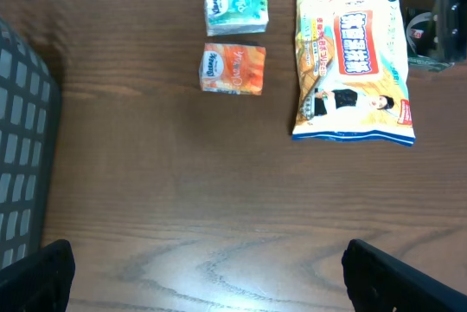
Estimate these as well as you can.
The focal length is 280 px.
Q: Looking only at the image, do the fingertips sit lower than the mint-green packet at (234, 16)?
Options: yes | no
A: yes
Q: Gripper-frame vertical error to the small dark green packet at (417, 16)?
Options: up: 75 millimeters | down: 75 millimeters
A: up: 75 millimeters
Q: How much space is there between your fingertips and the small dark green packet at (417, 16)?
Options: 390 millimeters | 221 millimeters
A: 390 millimeters
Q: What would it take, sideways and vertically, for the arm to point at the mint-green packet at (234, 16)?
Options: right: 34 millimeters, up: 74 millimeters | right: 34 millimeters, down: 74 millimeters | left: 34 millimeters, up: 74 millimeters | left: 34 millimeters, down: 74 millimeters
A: right: 34 millimeters, up: 74 millimeters
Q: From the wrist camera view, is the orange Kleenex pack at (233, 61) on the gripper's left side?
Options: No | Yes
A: No
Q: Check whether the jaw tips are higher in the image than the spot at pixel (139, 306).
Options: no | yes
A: yes
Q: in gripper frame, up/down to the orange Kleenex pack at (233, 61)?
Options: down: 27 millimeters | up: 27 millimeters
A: up: 27 millimeters
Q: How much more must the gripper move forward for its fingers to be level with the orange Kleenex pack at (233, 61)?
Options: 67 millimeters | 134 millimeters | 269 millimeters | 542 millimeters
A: 269 millimeters
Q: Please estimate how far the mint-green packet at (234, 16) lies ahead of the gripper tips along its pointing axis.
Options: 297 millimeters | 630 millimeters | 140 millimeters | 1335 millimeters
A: 297 millimeters
